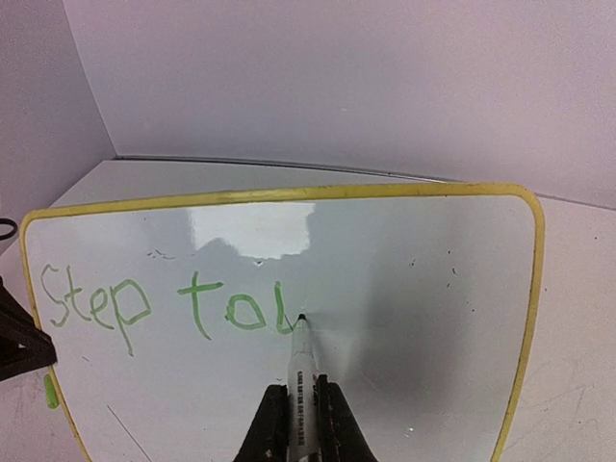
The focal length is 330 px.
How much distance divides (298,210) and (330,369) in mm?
78

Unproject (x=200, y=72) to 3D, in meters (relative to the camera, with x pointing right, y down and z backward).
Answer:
(-0.179, -0.284, -0.536)

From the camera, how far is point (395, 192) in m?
0.135

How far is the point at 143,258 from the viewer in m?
0.149

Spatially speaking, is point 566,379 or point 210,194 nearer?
point 210,194

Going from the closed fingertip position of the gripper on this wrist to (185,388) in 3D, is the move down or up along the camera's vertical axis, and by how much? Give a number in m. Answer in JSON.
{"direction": "down", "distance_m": 0.035}

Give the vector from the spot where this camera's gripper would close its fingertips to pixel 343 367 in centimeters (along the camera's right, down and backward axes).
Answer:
(1.9, 1.5, -5.6)

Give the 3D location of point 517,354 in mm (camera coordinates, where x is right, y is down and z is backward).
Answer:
(114, 65, -140)

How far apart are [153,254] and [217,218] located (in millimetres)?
38

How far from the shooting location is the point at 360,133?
0.512 m

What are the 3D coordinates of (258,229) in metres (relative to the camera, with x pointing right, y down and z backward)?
(-0.018, 0.000, -0.142)

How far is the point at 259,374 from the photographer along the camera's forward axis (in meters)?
0.154

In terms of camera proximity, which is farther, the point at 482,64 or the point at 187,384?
the point at 482,64

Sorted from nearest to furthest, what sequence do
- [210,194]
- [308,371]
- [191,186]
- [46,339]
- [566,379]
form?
[308,371] < [210,194] < [46,339] < [566,379] < [191,186]

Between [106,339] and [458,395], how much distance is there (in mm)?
196

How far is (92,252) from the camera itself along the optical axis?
0.494 feet

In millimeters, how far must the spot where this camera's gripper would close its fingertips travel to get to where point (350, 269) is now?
62

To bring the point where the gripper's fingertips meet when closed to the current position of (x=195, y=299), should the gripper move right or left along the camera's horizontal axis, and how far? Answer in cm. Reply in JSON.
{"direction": "left", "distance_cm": 5.2}

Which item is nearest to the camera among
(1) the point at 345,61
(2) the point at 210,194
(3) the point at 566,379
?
(2) the point at 210,194

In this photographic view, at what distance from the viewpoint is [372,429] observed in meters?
0.156

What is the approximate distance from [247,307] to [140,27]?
2.036 ft

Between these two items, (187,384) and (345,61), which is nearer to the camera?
(187,384)

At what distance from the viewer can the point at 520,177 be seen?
0.446 metres

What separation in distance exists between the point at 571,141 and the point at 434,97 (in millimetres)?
227

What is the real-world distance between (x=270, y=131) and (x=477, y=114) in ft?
1.141

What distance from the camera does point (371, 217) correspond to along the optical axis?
0.450 ft

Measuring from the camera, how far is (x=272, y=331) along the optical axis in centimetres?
15.0
